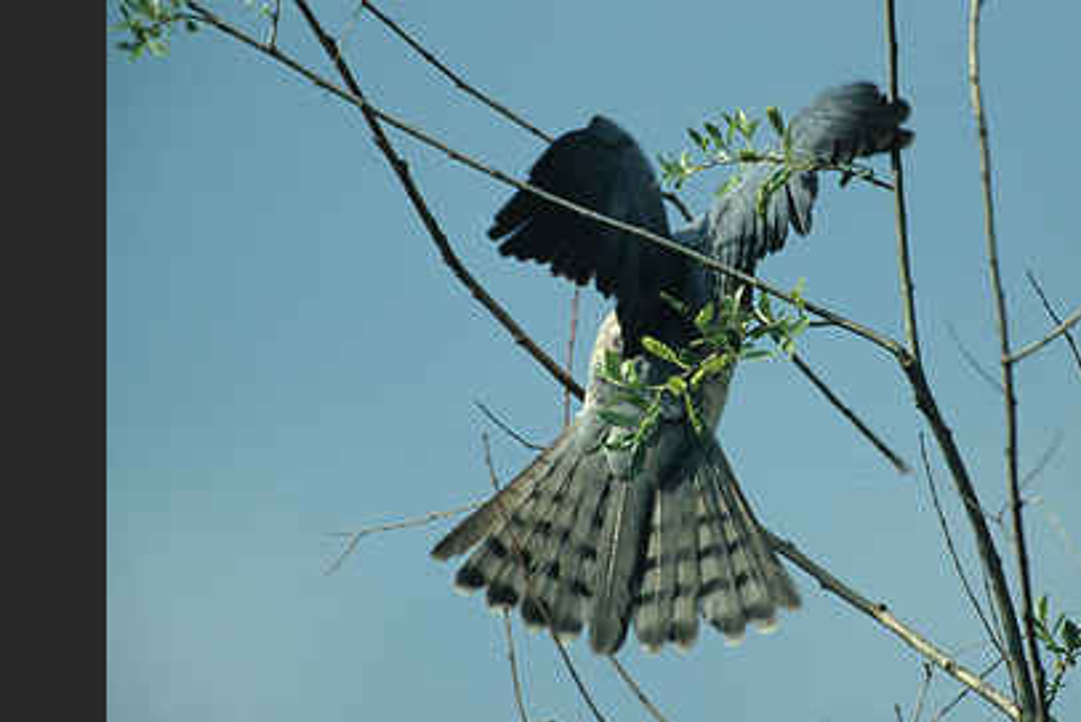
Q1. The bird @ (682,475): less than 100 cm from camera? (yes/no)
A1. yes

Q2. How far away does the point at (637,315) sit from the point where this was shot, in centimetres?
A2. Estimated at 76.0 cm.

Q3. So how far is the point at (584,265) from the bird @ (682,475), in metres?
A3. 0.122 m

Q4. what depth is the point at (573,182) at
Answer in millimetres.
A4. 747 mm from the camera.

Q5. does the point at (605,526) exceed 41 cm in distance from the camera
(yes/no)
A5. yes

